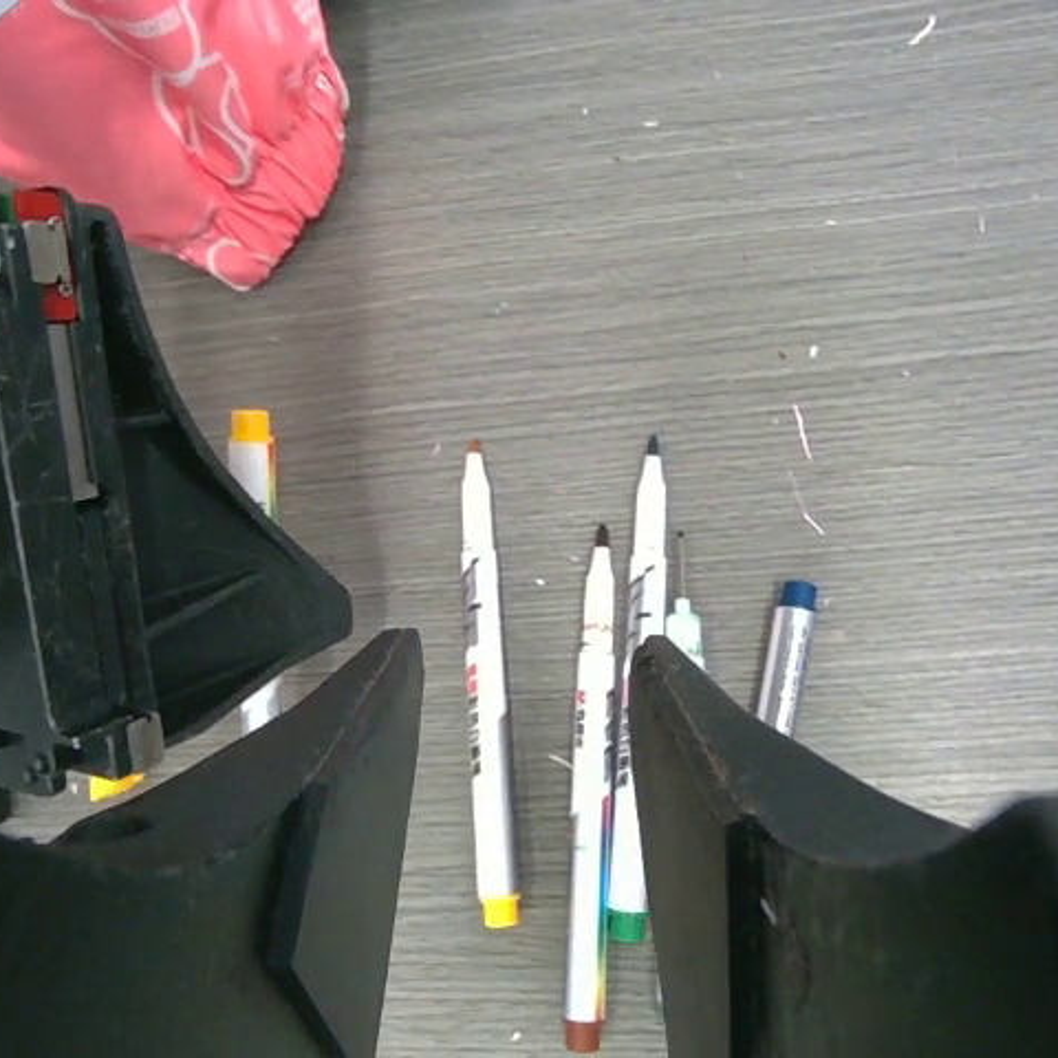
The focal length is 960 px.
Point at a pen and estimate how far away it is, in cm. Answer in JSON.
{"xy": [492, 816], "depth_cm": 24.8}
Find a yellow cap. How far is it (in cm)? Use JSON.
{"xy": [499, 909], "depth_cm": 24.3}
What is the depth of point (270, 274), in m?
0.303
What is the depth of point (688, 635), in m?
0.253
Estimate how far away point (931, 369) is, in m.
0.268
